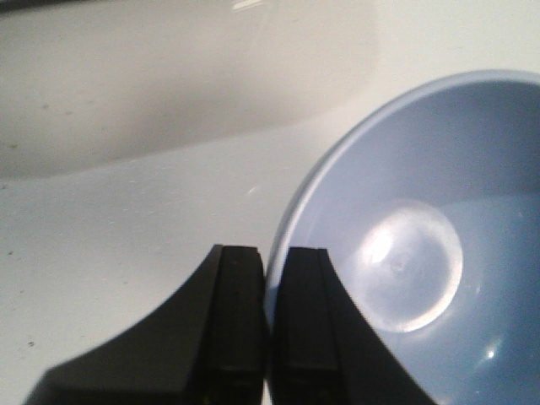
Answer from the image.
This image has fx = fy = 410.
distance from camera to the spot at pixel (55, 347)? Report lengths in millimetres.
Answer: 231 mm
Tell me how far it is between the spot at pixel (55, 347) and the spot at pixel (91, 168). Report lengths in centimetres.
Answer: 10.1 cm
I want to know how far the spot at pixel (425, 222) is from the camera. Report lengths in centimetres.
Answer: 16.3 cm
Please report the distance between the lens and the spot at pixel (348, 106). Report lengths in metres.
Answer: 0.266 m
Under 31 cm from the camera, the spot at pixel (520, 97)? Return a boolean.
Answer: true
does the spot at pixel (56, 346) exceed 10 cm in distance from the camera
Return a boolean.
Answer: true
